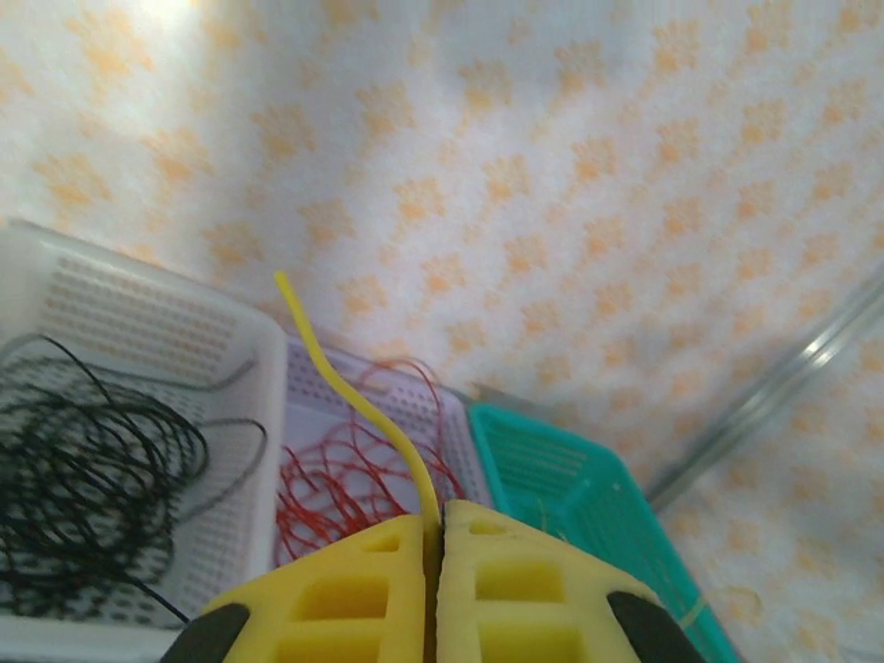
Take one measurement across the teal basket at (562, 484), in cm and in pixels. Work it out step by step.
True size ≈ 28.4 cm
Edges: (472, 430), (677, 555)
Apparent size = sqrt((677 - 472)^2 + (555 - 430)^2) = 240 px
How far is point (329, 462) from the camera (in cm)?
58.4
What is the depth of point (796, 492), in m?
0.761
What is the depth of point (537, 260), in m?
0.622
